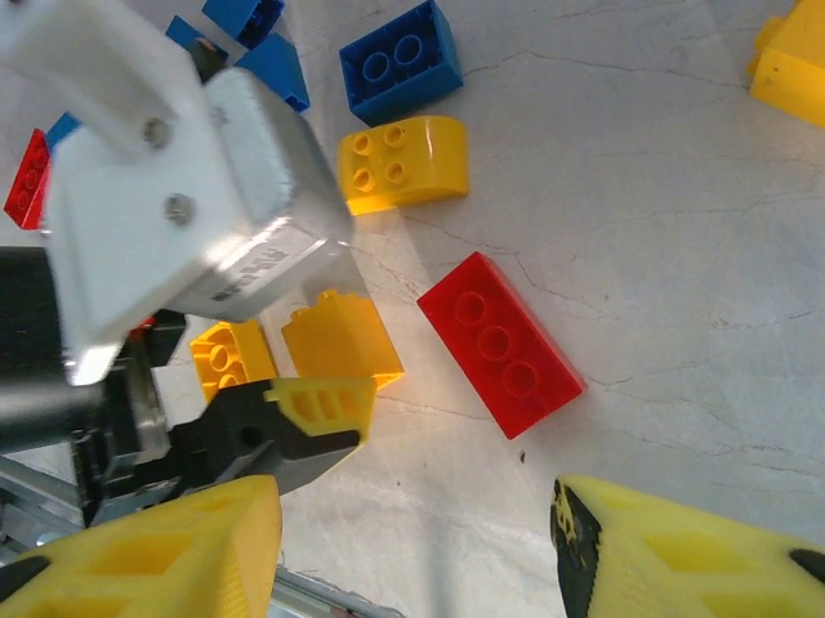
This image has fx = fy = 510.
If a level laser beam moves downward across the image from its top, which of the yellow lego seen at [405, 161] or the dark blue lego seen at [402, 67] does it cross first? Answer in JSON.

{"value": "the dark blue lego"}

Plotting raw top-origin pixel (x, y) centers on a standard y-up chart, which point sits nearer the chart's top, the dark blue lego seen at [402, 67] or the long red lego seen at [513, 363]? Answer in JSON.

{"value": "the long red lego"}

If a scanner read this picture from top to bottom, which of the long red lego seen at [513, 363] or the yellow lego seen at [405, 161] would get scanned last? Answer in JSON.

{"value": "the long red lego"}

